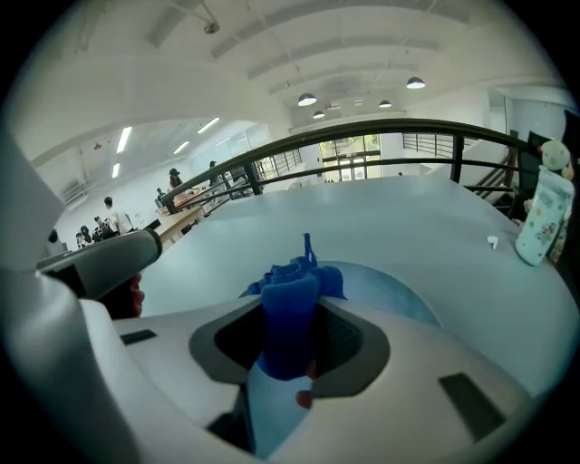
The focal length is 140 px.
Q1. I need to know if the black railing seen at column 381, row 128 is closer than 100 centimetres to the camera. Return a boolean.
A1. true

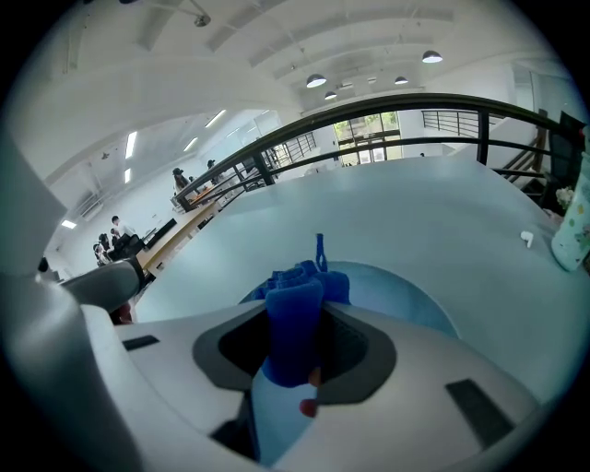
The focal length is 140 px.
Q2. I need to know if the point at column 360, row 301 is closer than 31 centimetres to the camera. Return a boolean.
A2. true

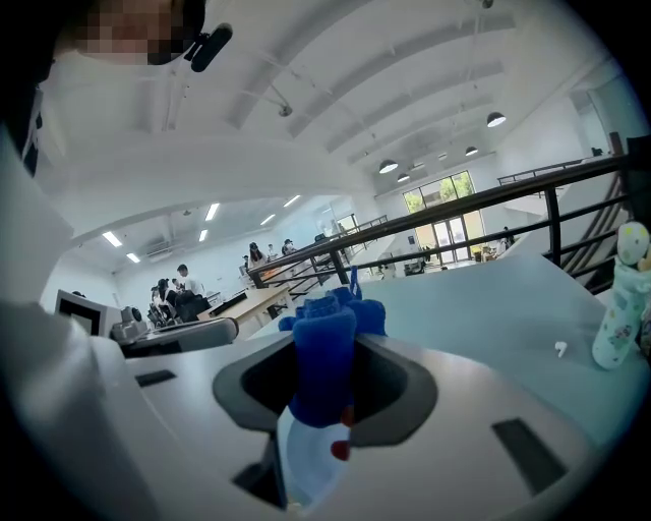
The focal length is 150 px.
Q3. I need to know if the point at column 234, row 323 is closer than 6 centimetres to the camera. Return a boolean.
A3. false

